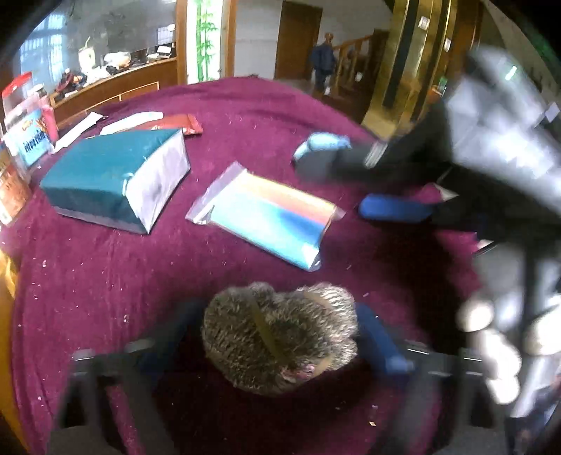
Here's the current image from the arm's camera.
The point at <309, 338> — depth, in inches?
Around 3.0 inches
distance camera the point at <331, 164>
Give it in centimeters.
Around 8.0 centimeters
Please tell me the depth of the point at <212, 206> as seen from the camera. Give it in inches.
Around 6.2 inches
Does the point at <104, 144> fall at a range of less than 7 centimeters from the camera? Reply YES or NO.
NO
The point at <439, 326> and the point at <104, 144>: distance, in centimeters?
Around 32.2 centimeters
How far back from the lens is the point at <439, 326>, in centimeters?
Around 11.8 centimeters
